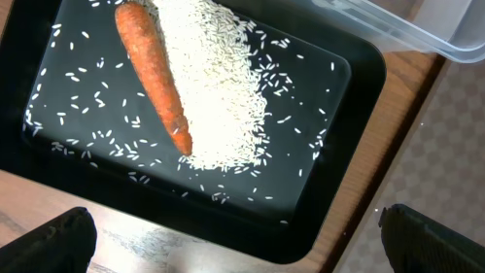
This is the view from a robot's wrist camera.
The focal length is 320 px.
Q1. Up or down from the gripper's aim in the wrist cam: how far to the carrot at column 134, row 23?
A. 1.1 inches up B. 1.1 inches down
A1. A. 1.1 inches up

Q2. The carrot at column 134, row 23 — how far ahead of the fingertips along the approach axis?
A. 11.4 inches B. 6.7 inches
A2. B. 6.7 inches

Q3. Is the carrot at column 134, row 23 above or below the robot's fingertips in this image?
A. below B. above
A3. B. above

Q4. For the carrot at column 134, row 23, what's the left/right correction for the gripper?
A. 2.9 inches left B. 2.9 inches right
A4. A. 2.9 inches left

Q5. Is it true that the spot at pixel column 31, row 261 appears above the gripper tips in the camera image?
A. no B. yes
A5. A. no

